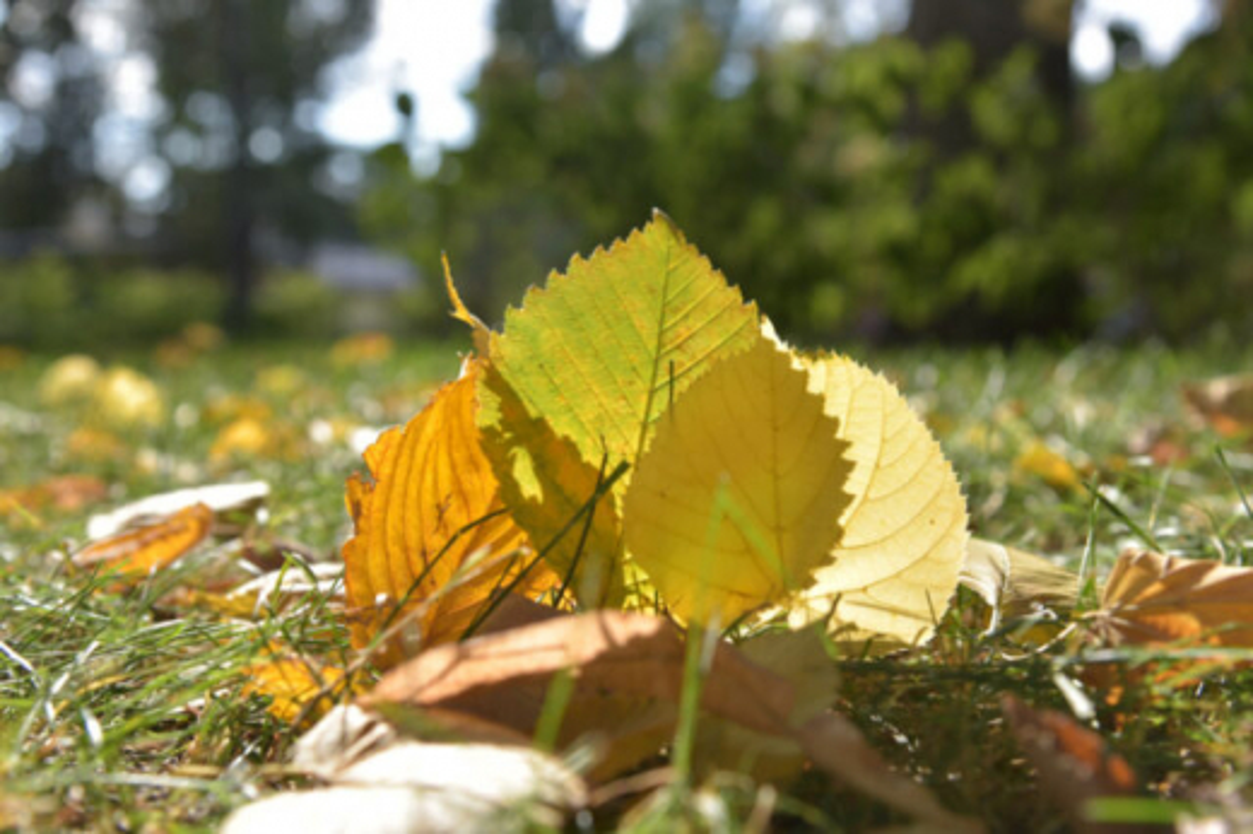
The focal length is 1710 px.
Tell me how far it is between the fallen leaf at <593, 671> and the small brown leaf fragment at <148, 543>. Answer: Roughly 17.9 cm in a straight line.
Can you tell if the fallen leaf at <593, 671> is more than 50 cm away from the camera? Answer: Nope.
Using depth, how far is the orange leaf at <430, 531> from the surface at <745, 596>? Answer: Best guess: 6.3 cm.
